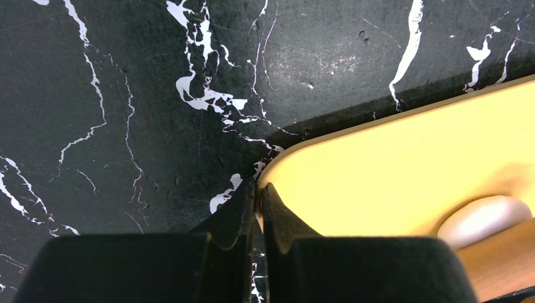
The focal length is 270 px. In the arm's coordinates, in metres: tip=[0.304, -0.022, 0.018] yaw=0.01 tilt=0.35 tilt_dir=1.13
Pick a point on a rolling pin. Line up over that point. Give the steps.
Rolling pin: pixel (496, 259)
Going straight down, the gripper lands at: (258, 185)
Error right in the picture ~ 0.140 m
Error up in the picture ~ -0.045 m
Picture right, in the arm's axes = (cos(yaw), sin(yaw)) = (cos(0.01), sin(0.01)) = (1.000, 0.010)
Picture up, in the arm's axes = (-sin(yaw), cos(yaw)) = (-0.010, 1.000)
Move = error right * picture right + error up * picture up = 0.140 * (1.000, 0.010) + (-0.045) * (-0.010, 1.000) = (0.140, -0.044) m
Goal = tip + move = (0.304, -0.022) + (0.140, -0.044) = (0.444, -0.066) m
Length of the move = sqrt(0.140**2 + (-0.044)**2) = 0.147 m
Lined up to begin with (within 0.02 m)? 0.147 >= 0.02, so no
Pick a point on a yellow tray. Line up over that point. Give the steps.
Yellow tray: pixel (378, 179)
Going straight down, the gripper lands at: (258, 185)
Error right in the picture ~ 0.071 m
Error up in the picture ~ -0.003 m
Picture right, in the arm's axes = (cos(yaw), sin(yaw)) = (cos(0.01), sin(0.01)) = (1.000, 0.010)
Picture up, in the arm's axes = (-sin(yaw), cos(yaw)) = (-0.010, 1.000)
Move = error right * picture right + error up * picture up = 0.071 * (1.000, 0.010) + (-0.003) * (-0.010, 1.000) = (0.071, -0.002) m
Goal = tip + move = (0.304, -0.022) + (0.071, -0.002) = (0.375, -0.024) m
Length of the move = sqrt(0.071**2 + (-0.002)**2) = 0.071 m
Lined up to begin with (within 0.02 m)? 0.071 >= 0.02, so no
